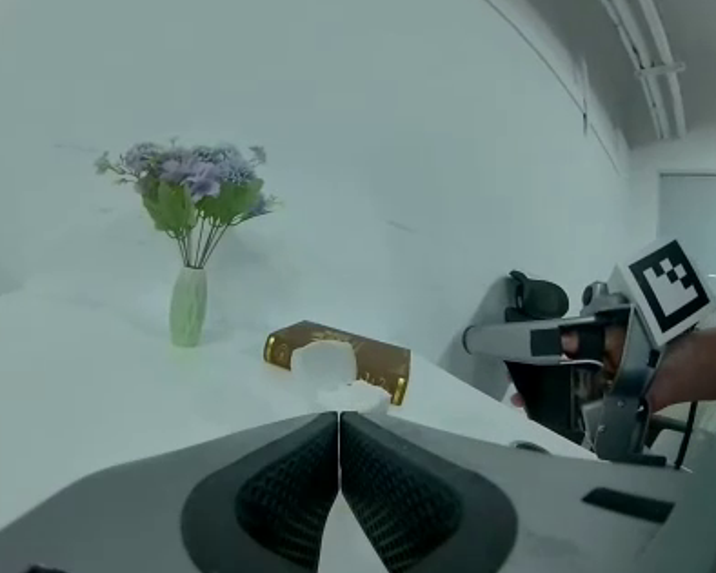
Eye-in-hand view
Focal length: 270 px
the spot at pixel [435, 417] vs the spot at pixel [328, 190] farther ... spot at pixel [328, 190]
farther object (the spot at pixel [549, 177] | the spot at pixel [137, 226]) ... spot at pixel [549, 177]
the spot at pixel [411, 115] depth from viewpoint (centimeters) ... 72
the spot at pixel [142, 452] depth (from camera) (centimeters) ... 17
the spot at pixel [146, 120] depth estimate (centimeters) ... 42
